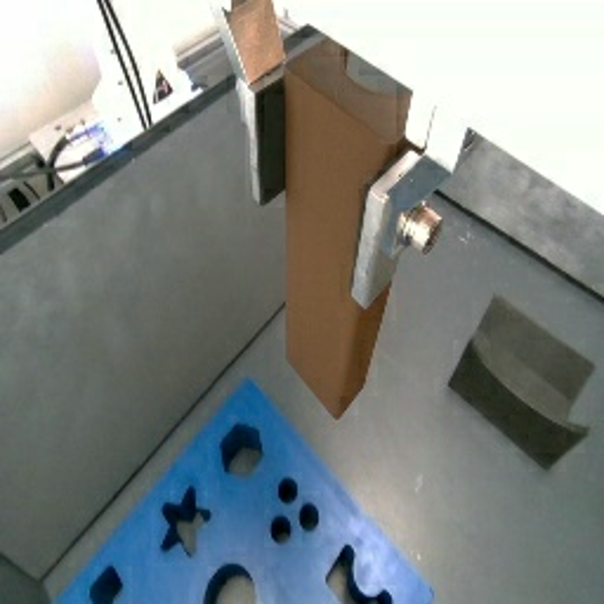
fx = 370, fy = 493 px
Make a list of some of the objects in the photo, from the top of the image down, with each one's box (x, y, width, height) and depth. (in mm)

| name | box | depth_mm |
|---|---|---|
| gray curved block | [448, 297, 147, 170] | 448 |
| blue shape sorting board | [57, 382, 375, 222] | 342 |

